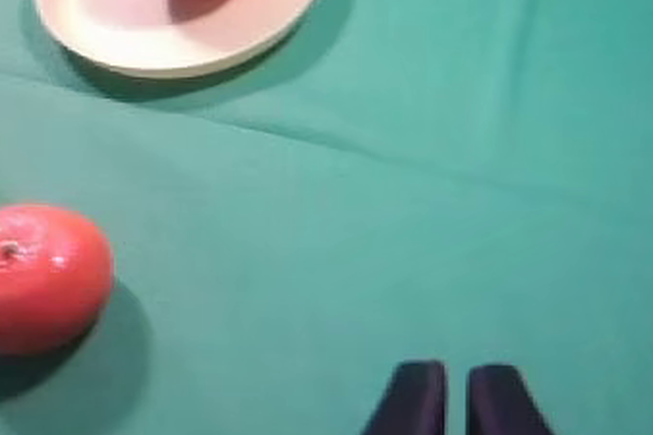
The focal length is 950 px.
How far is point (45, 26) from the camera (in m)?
0.615
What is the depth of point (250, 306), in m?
0.496
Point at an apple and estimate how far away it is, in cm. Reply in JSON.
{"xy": [28, 281], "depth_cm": 44.9}
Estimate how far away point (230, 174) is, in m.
0.545
